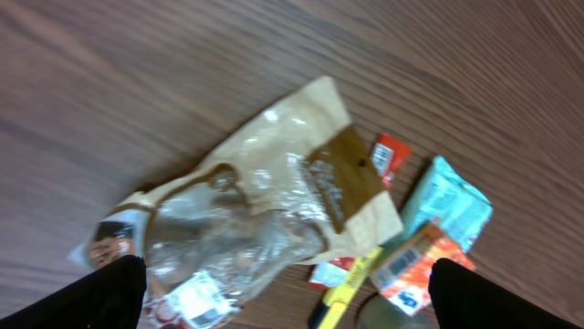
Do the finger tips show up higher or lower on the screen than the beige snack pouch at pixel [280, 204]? lower
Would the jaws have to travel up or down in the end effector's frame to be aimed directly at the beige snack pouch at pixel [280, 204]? down
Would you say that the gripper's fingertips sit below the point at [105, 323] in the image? no
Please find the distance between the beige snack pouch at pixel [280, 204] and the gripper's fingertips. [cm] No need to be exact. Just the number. 13
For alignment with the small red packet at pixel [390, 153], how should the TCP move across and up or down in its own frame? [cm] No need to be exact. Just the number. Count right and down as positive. (+9, +3)
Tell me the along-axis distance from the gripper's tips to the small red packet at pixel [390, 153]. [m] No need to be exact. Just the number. 0.17
